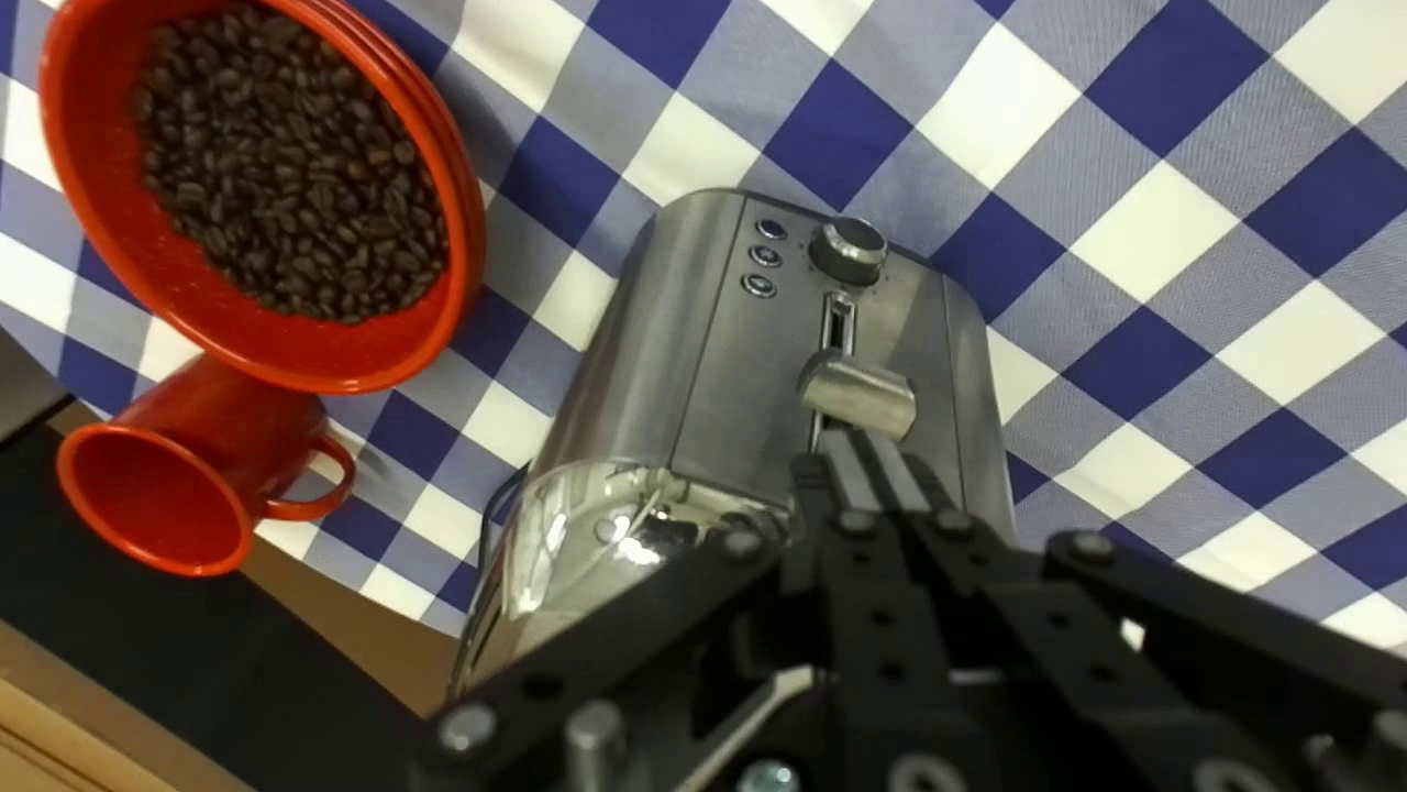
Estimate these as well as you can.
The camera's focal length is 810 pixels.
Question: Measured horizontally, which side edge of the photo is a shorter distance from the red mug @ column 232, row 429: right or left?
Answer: Left.

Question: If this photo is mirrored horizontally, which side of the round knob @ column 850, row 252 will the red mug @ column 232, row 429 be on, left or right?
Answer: Right.

